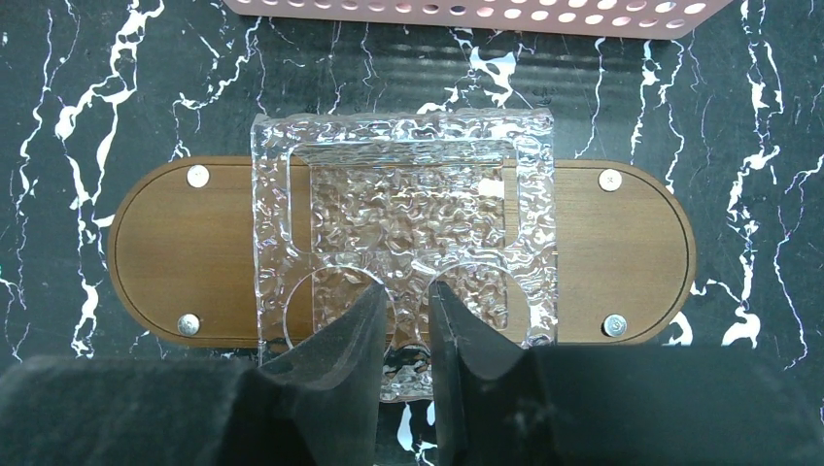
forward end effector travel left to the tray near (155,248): 0.057 metres
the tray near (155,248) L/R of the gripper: left
